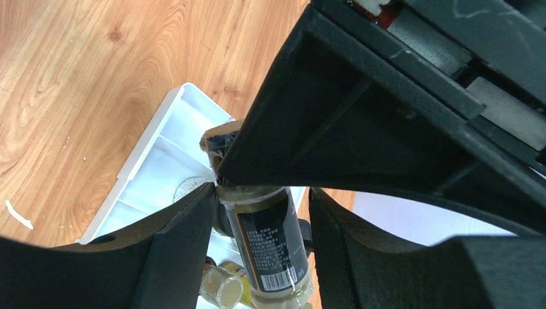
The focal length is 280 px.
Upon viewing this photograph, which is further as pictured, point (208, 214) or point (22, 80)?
point (22, 80)

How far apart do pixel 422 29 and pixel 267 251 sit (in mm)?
116

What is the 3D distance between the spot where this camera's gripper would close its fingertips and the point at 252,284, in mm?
55

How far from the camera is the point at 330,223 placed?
91mm

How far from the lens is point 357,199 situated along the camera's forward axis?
67.7 centimetres

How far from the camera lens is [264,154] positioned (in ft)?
0.36

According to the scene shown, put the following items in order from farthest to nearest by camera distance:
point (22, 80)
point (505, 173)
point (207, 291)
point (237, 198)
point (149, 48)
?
point (149, 48) → point (22, 80) → point (207, 291) → point (237, 198) → point (505, 173)

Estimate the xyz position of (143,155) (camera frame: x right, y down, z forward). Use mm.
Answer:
(-135, 3, 295)

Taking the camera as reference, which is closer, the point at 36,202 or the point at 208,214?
the point at 208,214

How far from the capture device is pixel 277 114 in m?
0.10

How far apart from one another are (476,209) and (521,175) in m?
0.02

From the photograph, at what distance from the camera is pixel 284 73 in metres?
0.08

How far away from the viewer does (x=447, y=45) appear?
0.07 m

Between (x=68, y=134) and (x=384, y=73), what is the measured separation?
32.0 centimetres

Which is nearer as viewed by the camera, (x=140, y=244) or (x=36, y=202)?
(x=140, y=244)

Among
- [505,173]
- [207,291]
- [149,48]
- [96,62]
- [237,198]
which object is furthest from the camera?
[149,48]

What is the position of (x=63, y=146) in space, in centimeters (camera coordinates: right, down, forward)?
(-21.1, -0.6, 28.0)

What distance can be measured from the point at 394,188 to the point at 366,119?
0.03m

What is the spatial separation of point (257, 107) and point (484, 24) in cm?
6.3

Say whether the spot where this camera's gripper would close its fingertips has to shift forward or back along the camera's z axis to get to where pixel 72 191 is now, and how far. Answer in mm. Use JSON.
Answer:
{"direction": "forward", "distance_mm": 135}

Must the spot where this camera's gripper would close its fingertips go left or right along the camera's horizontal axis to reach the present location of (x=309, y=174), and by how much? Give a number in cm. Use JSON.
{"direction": "right", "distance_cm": 2.1}

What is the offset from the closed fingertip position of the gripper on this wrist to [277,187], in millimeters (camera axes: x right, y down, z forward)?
(9, -3, -15)

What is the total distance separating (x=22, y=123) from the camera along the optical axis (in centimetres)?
25.8

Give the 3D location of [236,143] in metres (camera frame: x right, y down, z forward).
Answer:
(-0.013, -0.003, 0.110)

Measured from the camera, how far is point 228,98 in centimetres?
42.4

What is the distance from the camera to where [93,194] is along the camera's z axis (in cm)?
29.7

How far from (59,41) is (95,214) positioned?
0.599ft
